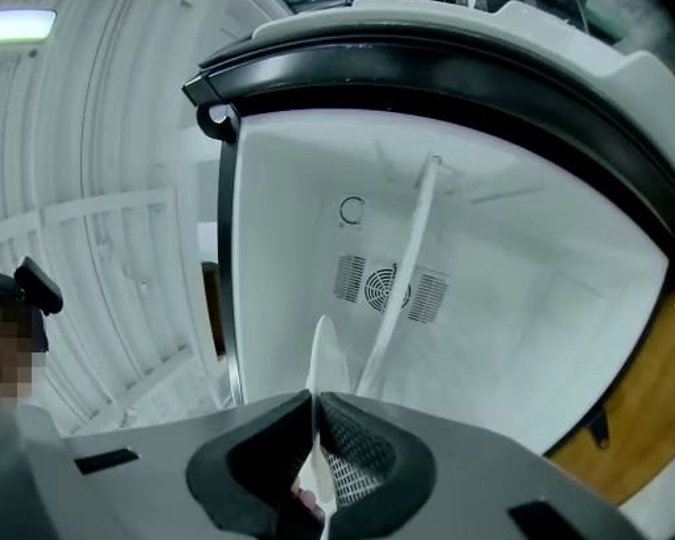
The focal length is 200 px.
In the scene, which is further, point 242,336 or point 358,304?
point 358,304

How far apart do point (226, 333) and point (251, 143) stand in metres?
0.225

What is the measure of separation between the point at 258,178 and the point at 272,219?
0.182 feet

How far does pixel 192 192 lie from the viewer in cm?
187.0

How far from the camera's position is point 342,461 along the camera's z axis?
73mm

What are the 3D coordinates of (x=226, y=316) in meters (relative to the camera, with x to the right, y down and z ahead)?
(-0.138, 0.056, 0.220)

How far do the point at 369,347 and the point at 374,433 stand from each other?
0.351 metres

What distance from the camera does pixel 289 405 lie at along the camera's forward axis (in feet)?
0.252

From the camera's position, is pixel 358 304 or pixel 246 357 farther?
pixel 358 304

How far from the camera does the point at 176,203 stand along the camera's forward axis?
75.51 inches

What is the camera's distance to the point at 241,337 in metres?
0.223

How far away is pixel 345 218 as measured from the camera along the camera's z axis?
35.0 centimetres

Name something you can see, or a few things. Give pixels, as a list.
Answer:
- plate (320, 349)

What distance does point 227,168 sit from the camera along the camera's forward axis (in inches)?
6.74

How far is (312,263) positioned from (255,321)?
162 millimetres

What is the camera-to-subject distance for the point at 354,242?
0.357m

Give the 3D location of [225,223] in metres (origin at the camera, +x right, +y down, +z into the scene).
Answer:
(-0.116, -0.051, 0.188)

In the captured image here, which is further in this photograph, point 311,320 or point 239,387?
point 311,320
